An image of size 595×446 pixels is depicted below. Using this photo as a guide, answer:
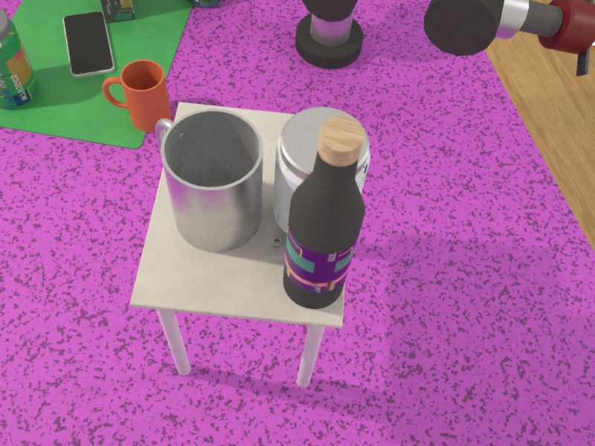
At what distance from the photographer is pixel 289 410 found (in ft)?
2.690

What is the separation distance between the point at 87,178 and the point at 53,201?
64 mm

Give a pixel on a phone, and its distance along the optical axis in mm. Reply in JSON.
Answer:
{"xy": [88, 44], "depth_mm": 1117}

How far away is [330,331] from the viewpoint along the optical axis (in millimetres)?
880

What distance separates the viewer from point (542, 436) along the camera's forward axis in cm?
82.3

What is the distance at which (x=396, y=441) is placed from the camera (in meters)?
0.808

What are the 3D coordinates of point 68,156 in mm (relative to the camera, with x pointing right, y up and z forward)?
(-373, 108, 1004)

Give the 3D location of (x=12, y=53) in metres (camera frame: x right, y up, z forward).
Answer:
(-0.442, 0.264, 0.958)

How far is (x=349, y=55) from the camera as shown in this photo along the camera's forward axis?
1.119m

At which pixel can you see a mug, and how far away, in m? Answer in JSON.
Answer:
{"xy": [142, 100], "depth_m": 0.968}

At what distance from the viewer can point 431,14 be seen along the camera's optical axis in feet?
2.658

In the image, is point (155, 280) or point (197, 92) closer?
point (155, 280)

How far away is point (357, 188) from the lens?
0.466 m

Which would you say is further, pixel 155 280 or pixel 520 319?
pixel 520 319

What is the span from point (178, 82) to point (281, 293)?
623 millimetres

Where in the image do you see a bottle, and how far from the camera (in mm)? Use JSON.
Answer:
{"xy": [325, 218], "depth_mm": 462}

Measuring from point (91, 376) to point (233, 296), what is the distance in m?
0.343

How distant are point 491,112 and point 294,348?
570mm

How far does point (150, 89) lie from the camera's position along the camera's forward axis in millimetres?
954

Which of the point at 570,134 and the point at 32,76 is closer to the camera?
the point at 32,76
